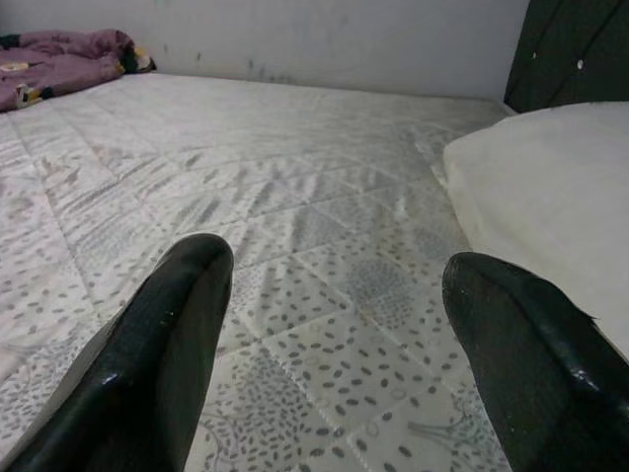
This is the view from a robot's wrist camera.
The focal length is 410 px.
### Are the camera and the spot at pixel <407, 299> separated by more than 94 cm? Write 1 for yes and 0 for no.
0

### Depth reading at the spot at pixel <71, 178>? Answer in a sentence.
The range from the camera to the spot at pixel <71, 178> is 59.8 cm.

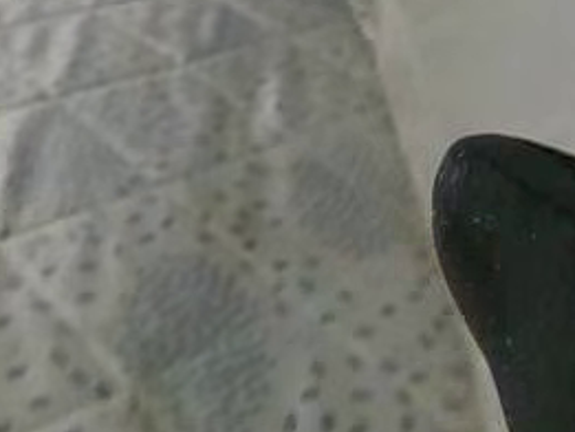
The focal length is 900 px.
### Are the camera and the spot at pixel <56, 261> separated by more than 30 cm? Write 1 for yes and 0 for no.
1

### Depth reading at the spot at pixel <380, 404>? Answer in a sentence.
The range from the camera to the spot at pixel <380, 404> is 38.0 cm.

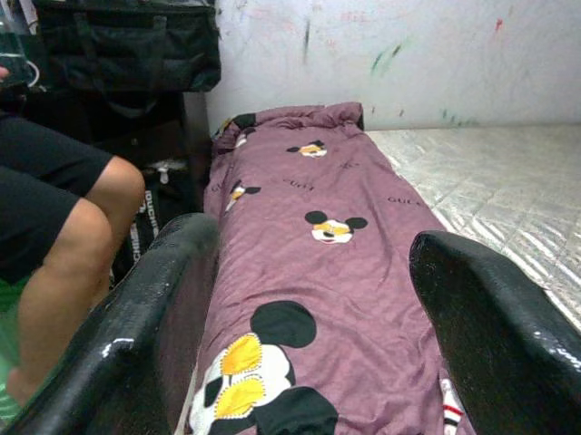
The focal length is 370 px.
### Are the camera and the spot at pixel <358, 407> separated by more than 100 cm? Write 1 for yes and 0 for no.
0

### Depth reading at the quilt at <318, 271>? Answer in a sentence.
The range from the camera to the quilt at <318, 271> is 66.5 cm.

